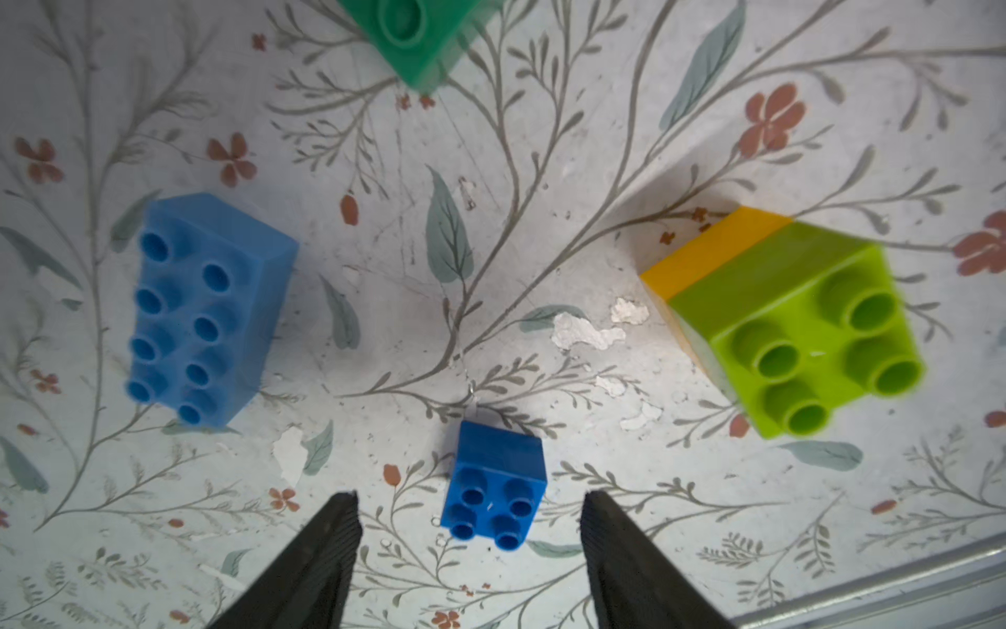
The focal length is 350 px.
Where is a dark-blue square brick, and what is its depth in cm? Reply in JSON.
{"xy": [494, 489], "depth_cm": 11.8}
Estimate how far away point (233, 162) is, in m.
0.10
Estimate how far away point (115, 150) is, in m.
0.10
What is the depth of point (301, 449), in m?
0.14
